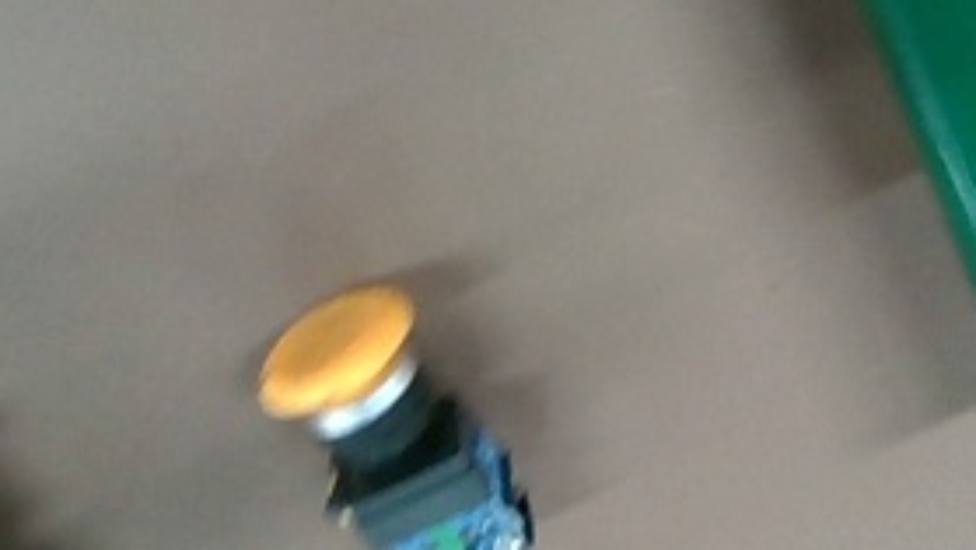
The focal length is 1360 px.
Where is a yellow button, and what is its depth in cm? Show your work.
Position in the image: (344, 348)
Opposite edges: (261, 386), (416, 319)
Apparent size = √((416 − 261)² + (386 − 319)²) = 169 px
Physical size ≈ 3.9 cm
Depth = focal length × physical size ÷ apparent size = 1360 × 3.9 ÷ 169 = 31.4 cm
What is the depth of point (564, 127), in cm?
32.6
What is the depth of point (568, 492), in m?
0.362
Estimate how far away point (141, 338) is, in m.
0.336
